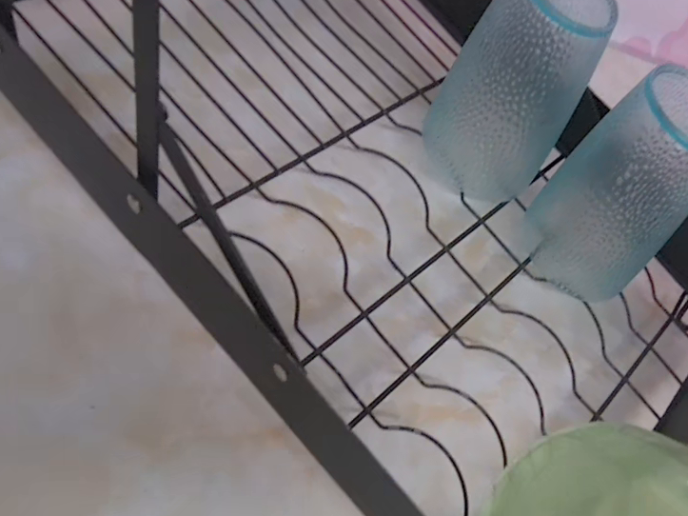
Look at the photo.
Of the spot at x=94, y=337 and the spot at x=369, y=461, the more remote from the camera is the spot at x=94, y=337.
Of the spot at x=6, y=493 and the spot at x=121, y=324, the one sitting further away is the spot at x=121, y=324.
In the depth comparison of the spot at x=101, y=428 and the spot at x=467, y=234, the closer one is the spot at x=101, y=428.
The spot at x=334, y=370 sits 32.1 cm from the camera.
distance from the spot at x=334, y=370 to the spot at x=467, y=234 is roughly 12.5 cm
